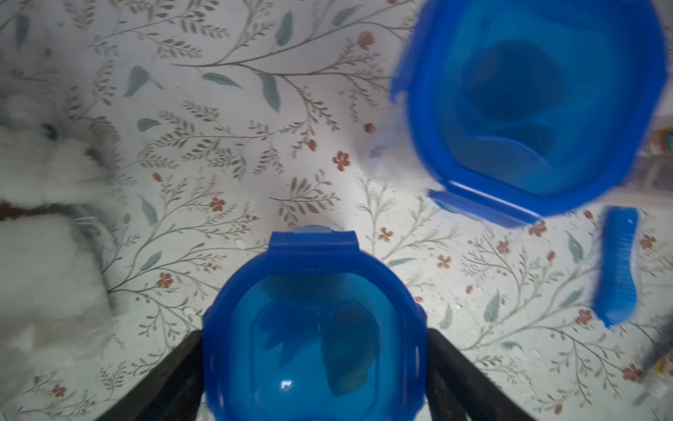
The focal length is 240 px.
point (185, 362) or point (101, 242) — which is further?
point (101, 242)

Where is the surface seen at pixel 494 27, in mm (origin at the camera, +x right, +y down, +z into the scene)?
(62, -60, 83)

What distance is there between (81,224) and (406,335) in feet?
0.92

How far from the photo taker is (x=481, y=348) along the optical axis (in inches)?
8.90

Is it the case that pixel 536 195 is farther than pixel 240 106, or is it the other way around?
pixel 240 106

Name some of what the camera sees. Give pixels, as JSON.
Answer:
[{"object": "blue four-tab lid", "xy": [312, 328]}]

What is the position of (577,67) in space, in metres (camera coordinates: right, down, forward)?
(0.091, -0.047, 0.083)

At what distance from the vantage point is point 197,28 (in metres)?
0.22

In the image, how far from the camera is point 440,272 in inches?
8.77

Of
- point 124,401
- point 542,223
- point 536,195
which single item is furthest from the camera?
point 542,223

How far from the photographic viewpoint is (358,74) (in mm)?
213

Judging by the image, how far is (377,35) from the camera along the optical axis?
8.25 inches

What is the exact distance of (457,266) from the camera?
22.1cm

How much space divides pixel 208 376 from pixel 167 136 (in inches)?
8.44

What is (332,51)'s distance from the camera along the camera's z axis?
0.21 meters

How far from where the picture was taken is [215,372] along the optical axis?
84 mm

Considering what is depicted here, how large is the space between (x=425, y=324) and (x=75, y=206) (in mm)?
288

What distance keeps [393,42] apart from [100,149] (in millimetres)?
293
